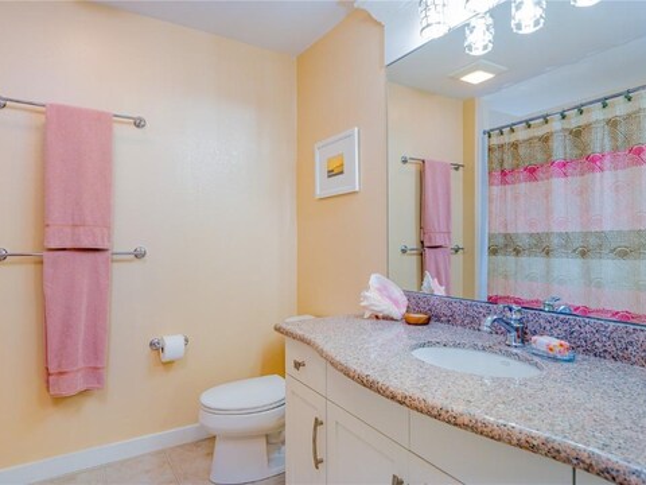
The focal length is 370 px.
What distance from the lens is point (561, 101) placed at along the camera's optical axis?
1.19m

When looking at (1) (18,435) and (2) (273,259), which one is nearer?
(1) (18,435)

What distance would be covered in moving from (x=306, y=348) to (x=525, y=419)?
84 cm

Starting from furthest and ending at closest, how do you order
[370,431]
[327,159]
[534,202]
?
[327,159], [534,202], [370,431]

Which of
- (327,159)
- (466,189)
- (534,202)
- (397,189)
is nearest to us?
(534,202)

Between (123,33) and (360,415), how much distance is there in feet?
7.25

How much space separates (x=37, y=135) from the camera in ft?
5.79

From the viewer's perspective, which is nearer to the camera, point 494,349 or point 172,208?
point 494,349

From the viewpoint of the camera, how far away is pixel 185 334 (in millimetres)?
2114

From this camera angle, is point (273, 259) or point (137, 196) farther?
point (273, 259)

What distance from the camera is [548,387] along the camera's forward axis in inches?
32.5

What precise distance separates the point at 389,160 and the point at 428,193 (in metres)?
0.26

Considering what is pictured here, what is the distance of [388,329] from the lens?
4.70 ft

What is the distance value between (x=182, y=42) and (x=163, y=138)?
1.91ft

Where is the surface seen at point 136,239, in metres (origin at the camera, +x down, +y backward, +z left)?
(-0.02, -1.99, 1.02)

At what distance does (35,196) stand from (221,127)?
1.03 meters

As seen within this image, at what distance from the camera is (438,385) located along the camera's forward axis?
2.73 feet

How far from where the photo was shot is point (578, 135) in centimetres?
115

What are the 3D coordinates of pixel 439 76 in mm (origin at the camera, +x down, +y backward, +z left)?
(-713, -1603, -497)

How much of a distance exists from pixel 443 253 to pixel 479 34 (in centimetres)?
86

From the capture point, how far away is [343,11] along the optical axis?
2.01 m

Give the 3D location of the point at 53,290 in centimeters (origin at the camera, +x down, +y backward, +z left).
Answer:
(23, -171, 128)

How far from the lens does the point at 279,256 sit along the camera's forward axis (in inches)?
96.4
